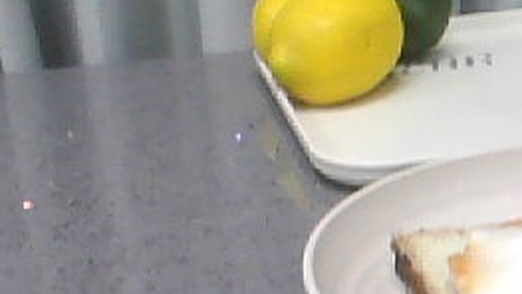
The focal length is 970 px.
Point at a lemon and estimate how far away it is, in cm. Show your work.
Pixel: (334, 44)
Edge pixels: (270, 42), (401, 42)
Apparent size = 401 - 270 = 131 px
Physical size: about 7.3 cm
Distance = focal length * physical size / apparent size = 970 * 7.3 / 131 = 54.1 cm
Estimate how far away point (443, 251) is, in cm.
31.2
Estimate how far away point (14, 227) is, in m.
0.420
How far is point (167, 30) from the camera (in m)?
0.728
